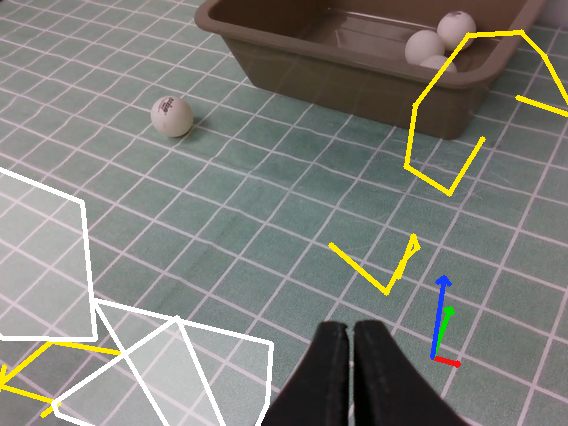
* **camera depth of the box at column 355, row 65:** 0.456 m.
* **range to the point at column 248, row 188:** 0.512 m.
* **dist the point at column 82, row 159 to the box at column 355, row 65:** 0.313 m.
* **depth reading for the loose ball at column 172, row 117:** 0.561 m.
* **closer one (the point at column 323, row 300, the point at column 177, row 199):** The point at column 323, row 300.
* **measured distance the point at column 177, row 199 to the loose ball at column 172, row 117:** 0.093 m.
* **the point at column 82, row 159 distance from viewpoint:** 0.593 m.
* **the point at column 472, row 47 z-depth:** 0.574 m.
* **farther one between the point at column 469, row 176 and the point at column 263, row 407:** The point at column 469, row 176.
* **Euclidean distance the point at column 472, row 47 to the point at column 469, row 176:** 0.189 m.
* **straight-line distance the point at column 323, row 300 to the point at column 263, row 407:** 0.091 m.
